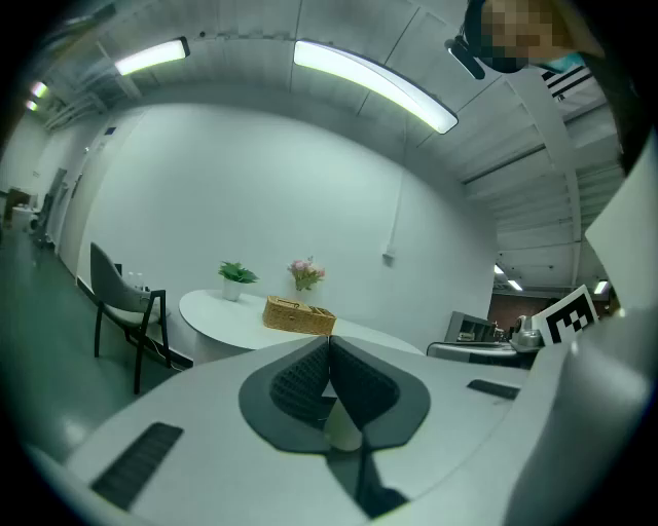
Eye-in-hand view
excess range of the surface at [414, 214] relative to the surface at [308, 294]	9 inches
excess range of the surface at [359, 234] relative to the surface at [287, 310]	22 inches
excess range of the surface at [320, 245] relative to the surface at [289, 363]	39 inches
